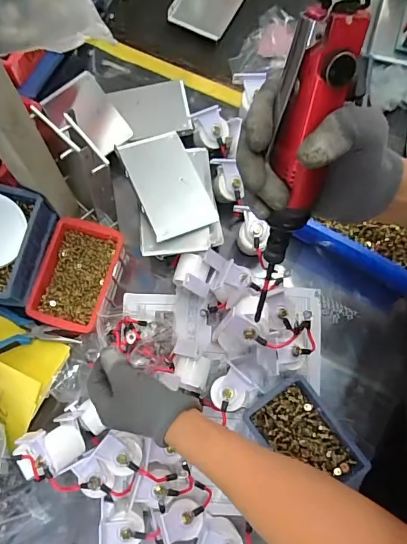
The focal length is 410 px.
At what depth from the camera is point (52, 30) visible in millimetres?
218

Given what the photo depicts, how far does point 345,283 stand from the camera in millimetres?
606

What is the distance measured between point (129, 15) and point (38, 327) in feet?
1.894

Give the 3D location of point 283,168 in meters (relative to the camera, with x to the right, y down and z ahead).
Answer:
(0.056, -0.072, 0.305)

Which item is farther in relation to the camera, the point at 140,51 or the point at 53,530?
the point at 140,51

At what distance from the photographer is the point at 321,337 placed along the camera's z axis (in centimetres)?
58.1

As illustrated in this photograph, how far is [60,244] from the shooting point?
0.583m

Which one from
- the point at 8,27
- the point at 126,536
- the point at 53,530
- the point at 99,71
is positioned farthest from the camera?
the point at 99,71

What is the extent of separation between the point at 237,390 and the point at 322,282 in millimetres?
210

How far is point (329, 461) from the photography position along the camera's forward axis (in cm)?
50.7

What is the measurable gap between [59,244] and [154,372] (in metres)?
0.226

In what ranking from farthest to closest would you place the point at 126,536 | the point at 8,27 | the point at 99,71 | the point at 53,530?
the point at 99,71, the point at 53,530, the point at 126,536, the point at 8,27

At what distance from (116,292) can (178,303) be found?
0.312 feet

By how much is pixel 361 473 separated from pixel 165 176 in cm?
45.8

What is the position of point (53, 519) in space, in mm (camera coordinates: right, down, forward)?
(-202, 332, 508)

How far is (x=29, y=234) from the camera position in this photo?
1.743ft

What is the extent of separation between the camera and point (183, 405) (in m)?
0.399

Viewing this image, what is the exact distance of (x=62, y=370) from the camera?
525 millimetres

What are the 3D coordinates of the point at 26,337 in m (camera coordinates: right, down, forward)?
(-0.237, 0.089, 0.531)

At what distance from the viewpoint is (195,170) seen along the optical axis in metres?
0.601

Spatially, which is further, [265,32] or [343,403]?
[265,32]

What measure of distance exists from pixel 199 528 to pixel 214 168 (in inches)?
19.14

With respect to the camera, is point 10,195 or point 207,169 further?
point 207,169
